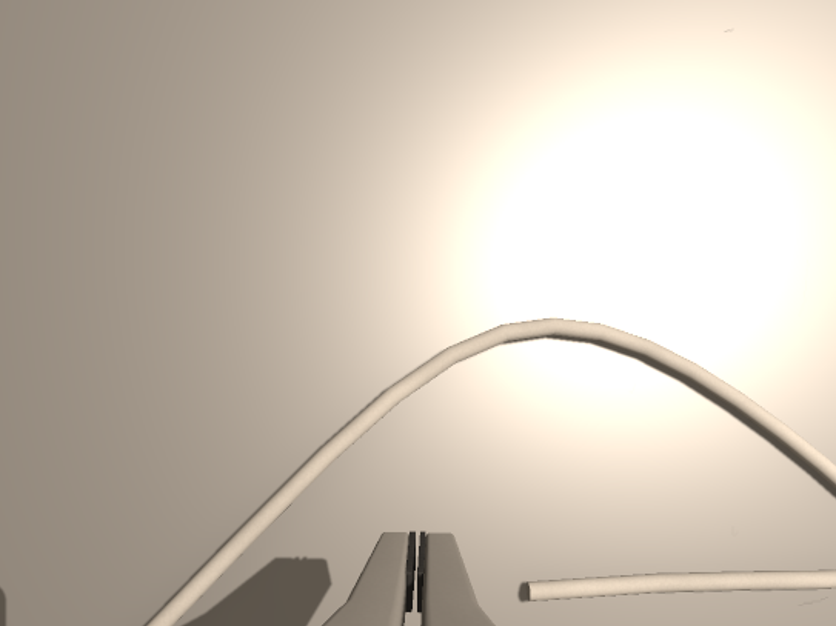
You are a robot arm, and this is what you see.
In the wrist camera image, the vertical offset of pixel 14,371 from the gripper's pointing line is 2.4 cm up.
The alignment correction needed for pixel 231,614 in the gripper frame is 6.2 cm to the left and 5.1 cm down.
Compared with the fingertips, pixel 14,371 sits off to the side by 13.2 cm to the left.
